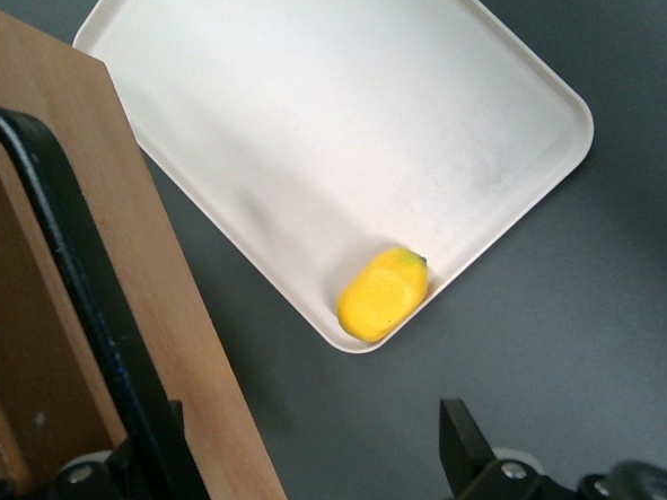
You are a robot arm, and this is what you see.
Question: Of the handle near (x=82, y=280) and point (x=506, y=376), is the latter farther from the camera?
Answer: yes

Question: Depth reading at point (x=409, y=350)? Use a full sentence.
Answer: Seen from the camera, point (x=409, y=350) lies at a depth of 14.5 inches.

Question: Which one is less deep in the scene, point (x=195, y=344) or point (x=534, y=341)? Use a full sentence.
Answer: Of the two, point (x=195, y=344) and point (x=534, y=341), the one nearest the camera is point (x=195, y=344).

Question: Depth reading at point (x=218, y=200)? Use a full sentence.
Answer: Measured from the camera, point (x=218, y=200) is 15.1 inches away.

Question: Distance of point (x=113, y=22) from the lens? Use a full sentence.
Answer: The distance from the camera to point (x=113, y=22) is 15.3 inches.

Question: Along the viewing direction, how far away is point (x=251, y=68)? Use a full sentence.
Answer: The z-distance from the camera to point (x=251, y=68) is 14.4 inches.

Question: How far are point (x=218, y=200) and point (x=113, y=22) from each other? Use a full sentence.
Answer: Point (x=218, y=200) and point (x=113, y=22) are 7.3 inches apart.

